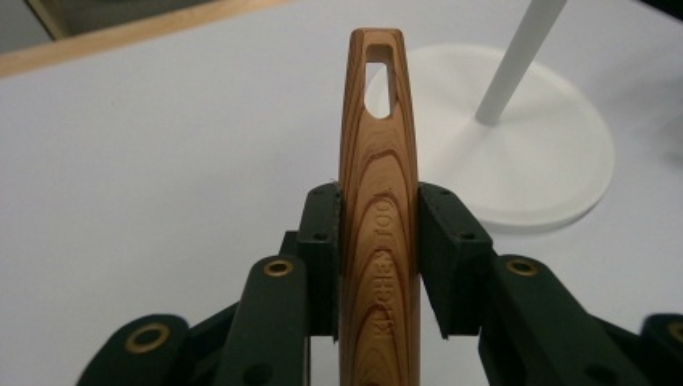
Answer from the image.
The spot at <5, 184> vs the spot at <26, 102>, which is nearer the lens? Answer in JSON.
Answer:
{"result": "spot at <5, 184>"}
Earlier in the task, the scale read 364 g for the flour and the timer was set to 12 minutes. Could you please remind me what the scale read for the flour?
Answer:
The scale read 364 g for the flour.
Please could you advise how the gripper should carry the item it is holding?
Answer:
Keep a firm grip on both sides
Could you work out the distance between the spot at <26, 102> and the spot at <248, 132>? [cm] No need to be exact. Answer in JSON.
Answer:
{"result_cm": 19}
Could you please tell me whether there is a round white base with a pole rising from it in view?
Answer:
Yes, there is.
Estimate the camera's range to the wooden utensil handle seen at <379, 211>. [cm] No need to be exact. Answer in JSON.
Answer:
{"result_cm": 9}
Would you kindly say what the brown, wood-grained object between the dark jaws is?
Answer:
A kitchen tool's handle
